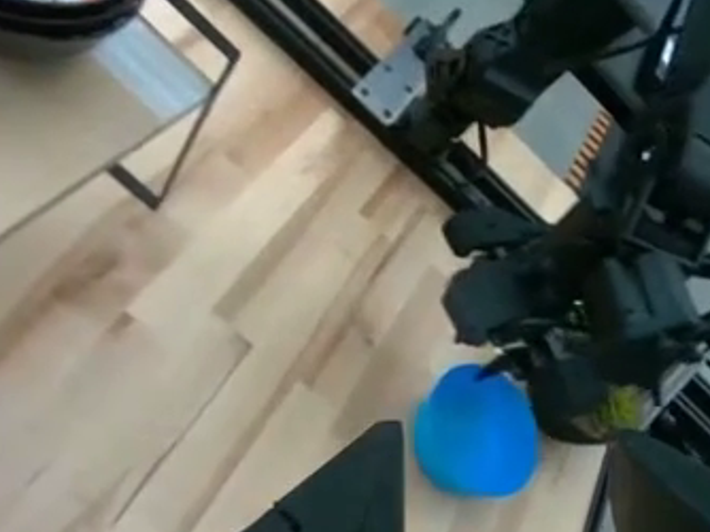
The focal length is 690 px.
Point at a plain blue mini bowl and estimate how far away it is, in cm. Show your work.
Pixel: (475, 437)
Edge pixels: (476, 364), (476, 494)
Apparent size = 494 - 364 = 130 px
Actual size: about 11.0 cm
Distance from the camera = focal length * actual size / apparent size = 690 * 11.0 / 130 = 58.4 cm
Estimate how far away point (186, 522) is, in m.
0.466
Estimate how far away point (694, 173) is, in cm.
41.9
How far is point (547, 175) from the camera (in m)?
0.870
